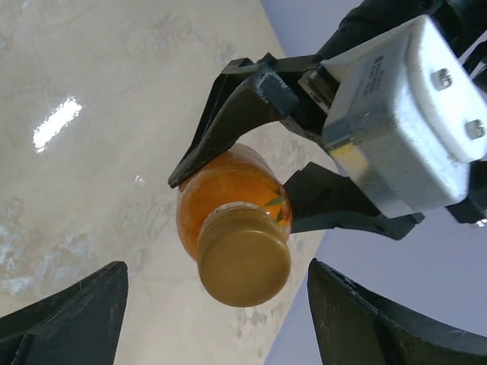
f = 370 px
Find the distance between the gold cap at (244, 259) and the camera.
About 5.8 inches
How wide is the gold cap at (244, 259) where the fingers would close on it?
About 1.5 inches
